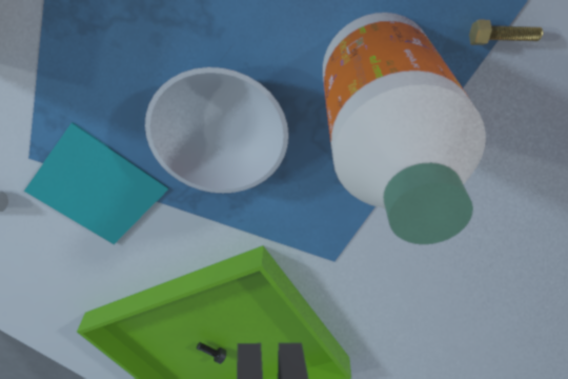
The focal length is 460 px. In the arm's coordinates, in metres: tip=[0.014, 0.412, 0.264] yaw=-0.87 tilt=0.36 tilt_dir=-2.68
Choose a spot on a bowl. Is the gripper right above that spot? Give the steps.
Bowl: at (217, 130)
Spot straight below the gripper: (282, 79)
Offset right in the image ~ -0.043 m
Offset up in the image ~ -0.037 m
Image right, in the arm's axes = (cos(yaw), sin(yaw)) = (cos(-0.87), sin(-0.87)) = (0.645, -0.764)
Image up, in the arm's axes = (-sin(yaw), cos(yaw)) = (0.764, 0.645)
Move = offset right * image right + offset up * image up = -0.043 * (0.645, -0.764) + (-0.037) * (0.764, 0.645) = (-0.056, 0.009) m
Goal = tip + move = (0.014, 0.412) + (-0.056, 0.009) = (-0.042, 0.421) m
Distance to move = sqrt((-0.056)**2 + 0.009**2) = 0.057 m
Lined up (within 0.02 m)? 0.057 >= 0.02, so no
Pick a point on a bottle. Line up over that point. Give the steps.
Bottle: at (401, 126)
Spot straight below the gripper: (282, 79)
Offset right in the image ~ 0.048 m
Offset up in the image ~ 0.030 m (measured in the arm's xy plane; from this camera angle, the point appears below the landing spot)
Image right, in the arm's axes = (cos(yaw), sin(yaw)) = (cos(-0.87), sin(-0.87)) = (0.645, -0.764)
Image up, in the arm's axes = (-sin(yaw), cos(yaw)) = (0.764, 0.645)
Move = offset right * image right + offset up * image up = 0.048 * (0.645, -0.764) + 0.030 * (0.764, 0.645) = (0.054, -0.017) m
Goal = tip + move = (0.014, 0.412) + (0.054, -0.017) = (0.068, 0.395) m
Distance to move = sqrt(0.054**2 + (-0.017)**2) = 0.057 m
Lined up already (within 0.02 m)? 0.057 >= 0.02, so no
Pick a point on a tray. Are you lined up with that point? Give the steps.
Tray: at (214, 323)
Spot straight below the gripper: (282, 79)
Offset right in the image ~ -0.055 m
Offset up in the image ~ -0.254 m
Image right, in the arm's axes = (cos(yaw), sin(yaw)) = (cos(-0.87), sin(-0.87)) = (0.645, -0.764)
Image up, in the arm's axes = (-sin(yaw), cos(yaw)) = (0.764, 0.645)
Move = offset right * image right + offset up * image up = -0.055 * (0.645, -0.764) + (-0.254) * (0.764, 0.645) = (-0.230, -0.122) m
Goal = tip + move = (0.014, 0.412) + (-0.230, -0.122) = (-0.216, 0.290) m
Distance to move = sqrt((-0.230)**2 + (-0.122)**2) = 0.260 m
Lined up (within 0.02 m)? 0.260 >= 0.02, so no
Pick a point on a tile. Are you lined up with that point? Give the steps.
Tile: at (95, 185)
Spot straight below the gripper: (282, 79)
Offset right in the image ~ -0.140 m
Offset up in the image ~ -0.091 m
Image right, in the arm's axes = (cos(yaw), sin(yaw)) = (cos(-0.87), sin(-0.87)) = (0.645, -0.764)
Image up, in the arm's axes = (-sin(yaw), cos(yaw)) = (0.764, 0.645)
Move = offset right * image right + offset up * image up = -0.140 * (0.645, -0.764) + (-0.091) * (0.764, 0.645) = (-0.160, 0.048) m
Goal = tip + move = (0.014, 0.412) + (-0.160, 0.048) = (-0.146, 0.460) m
Distance to move = sqrt((-0.160)**2 + 0.048**2) = 0.167 m
Lined up (within 0.02 m)? 0.167 >= 0.02, so no
